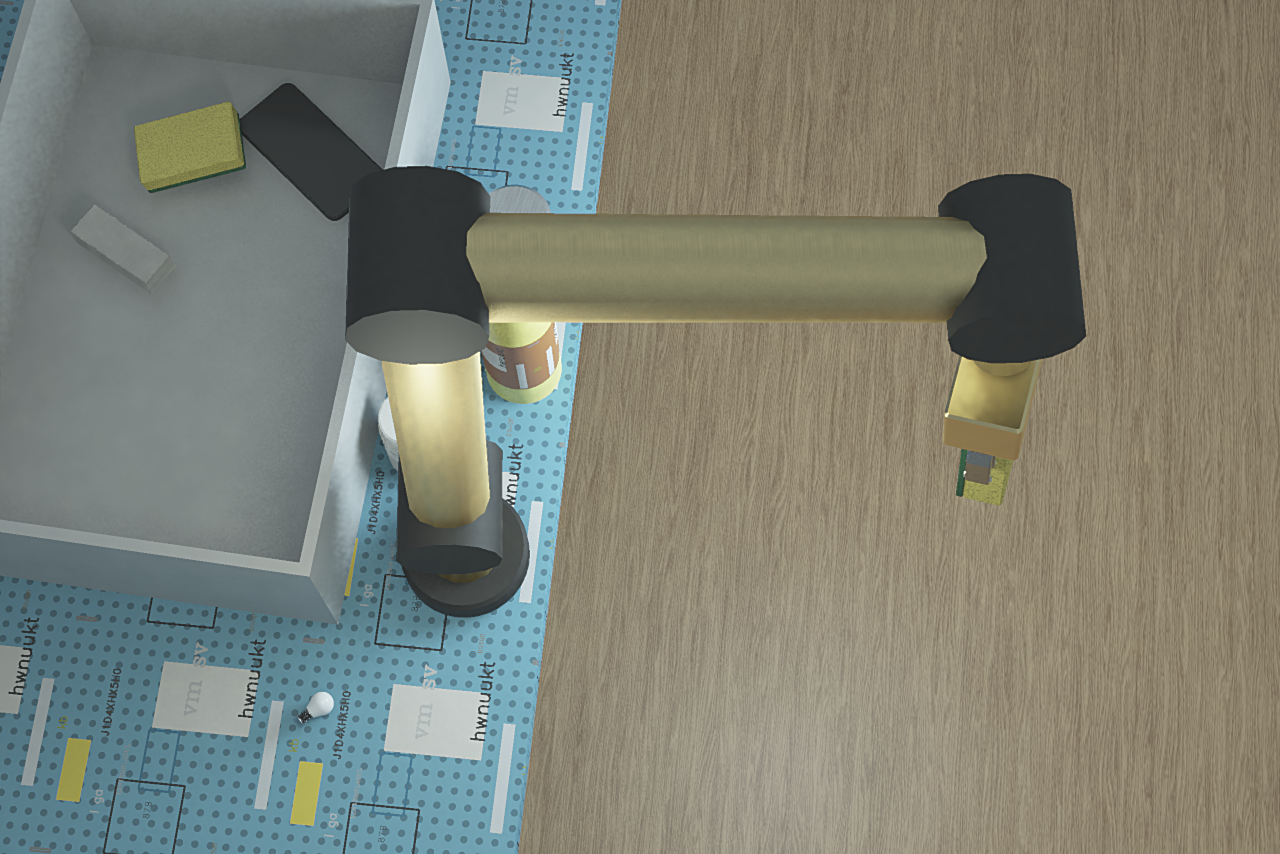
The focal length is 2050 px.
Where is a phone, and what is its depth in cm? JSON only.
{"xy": [307, 149], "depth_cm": 214.8}
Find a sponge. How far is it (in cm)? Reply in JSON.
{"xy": [189, 147], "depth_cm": 212.0}
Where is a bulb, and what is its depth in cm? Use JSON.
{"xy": [317, 707], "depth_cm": 193.5}
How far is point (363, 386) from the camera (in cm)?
194.7
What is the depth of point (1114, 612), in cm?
290.5
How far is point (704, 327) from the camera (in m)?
3.063
